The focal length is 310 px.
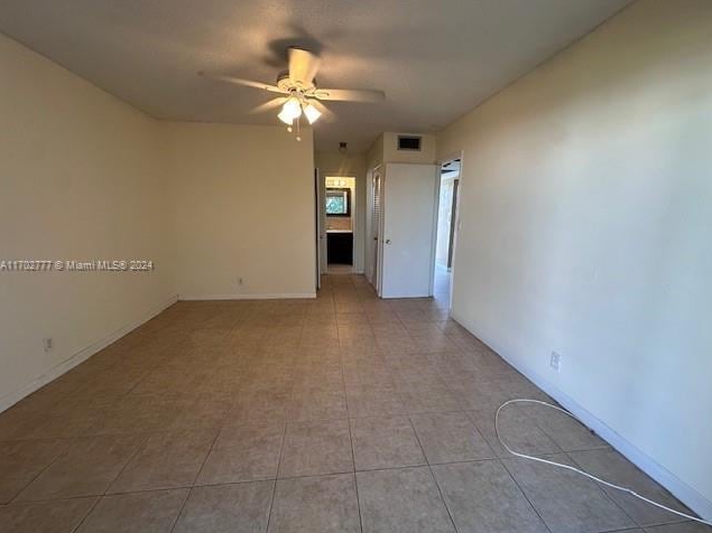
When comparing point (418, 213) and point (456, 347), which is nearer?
point (456, 347)

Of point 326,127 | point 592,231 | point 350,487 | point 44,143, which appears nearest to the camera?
point 350,487

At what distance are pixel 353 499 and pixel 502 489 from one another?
77 centimetres

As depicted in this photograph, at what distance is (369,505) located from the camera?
152 centimetres

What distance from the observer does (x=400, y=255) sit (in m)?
4.97

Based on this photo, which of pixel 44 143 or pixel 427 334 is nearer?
pixel 44 143

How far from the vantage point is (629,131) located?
179 centimetres

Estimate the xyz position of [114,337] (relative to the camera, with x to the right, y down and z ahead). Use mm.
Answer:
(-2550, 754, 3326)

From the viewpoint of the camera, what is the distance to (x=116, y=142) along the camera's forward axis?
3.32 m

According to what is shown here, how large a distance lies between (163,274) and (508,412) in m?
4.43

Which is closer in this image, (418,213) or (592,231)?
(592,231)

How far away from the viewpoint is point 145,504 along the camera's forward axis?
1.50 meters

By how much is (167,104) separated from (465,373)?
13.9 feet

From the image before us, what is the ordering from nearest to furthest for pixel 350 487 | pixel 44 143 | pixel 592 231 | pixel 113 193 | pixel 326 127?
pixel 350 487
pixel 592 231
pixel 44 143
pixel 113 193
pixel 326 127

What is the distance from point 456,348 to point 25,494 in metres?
3.19

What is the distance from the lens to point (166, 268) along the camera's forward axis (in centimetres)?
446

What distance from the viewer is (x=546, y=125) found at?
2446mm

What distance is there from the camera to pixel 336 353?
3110 millimetres

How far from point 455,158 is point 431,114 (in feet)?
2.17

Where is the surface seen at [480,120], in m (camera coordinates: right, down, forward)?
(1.37, -1.61, 3.46)

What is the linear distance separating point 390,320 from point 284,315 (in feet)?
4.64

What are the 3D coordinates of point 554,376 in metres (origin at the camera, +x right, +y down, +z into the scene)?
(1.53, 0.85, 2.42)

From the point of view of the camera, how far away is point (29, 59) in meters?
2.29
